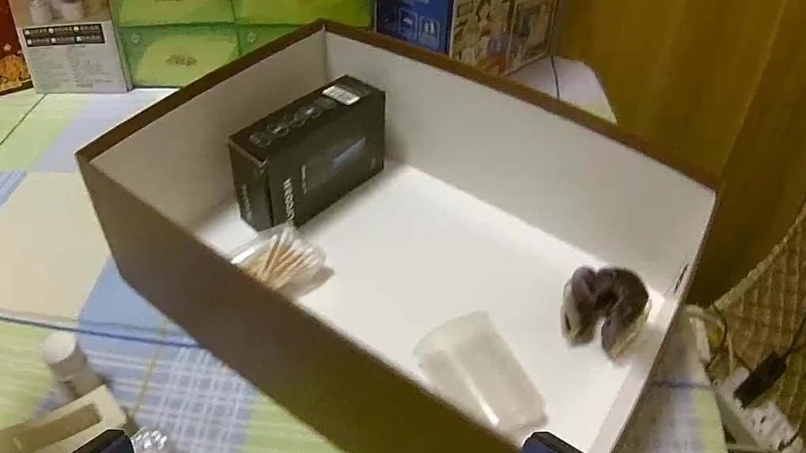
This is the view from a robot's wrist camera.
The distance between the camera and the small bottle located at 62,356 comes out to 33.0cm.
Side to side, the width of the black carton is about 8.4cm.
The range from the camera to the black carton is 40.7cm.
